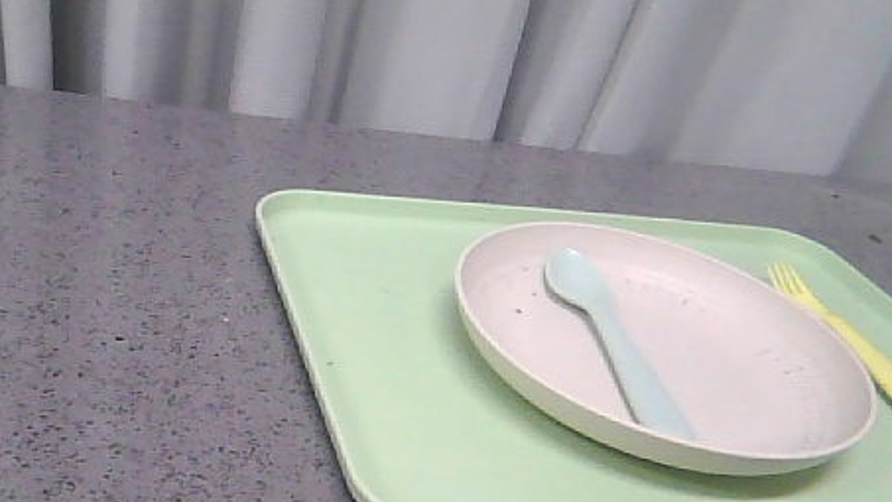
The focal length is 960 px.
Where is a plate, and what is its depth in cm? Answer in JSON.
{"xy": [776, 396], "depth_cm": 46.3}
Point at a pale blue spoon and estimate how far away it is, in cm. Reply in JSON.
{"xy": [570, 272], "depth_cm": 51.0}
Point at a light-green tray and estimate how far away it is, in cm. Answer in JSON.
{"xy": [447, 455], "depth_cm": 38.6}
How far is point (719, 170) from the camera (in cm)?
74.9
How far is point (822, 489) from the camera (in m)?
0.419
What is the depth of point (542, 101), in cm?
69.6
